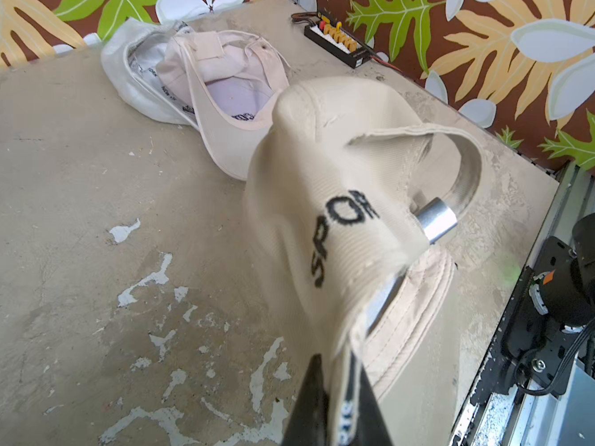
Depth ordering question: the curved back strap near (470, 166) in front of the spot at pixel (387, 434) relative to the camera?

No.

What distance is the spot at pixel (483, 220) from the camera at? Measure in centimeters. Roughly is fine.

41

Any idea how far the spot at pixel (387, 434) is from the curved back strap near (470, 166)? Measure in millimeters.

153

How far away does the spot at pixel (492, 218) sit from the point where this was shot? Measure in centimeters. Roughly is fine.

41

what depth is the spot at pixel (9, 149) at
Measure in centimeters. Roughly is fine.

41

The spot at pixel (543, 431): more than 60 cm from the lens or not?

No.

